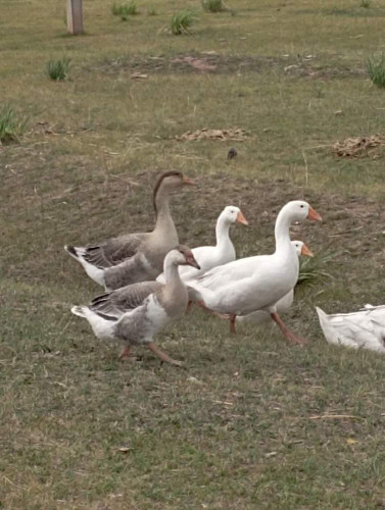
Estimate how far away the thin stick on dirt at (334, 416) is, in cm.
667.6
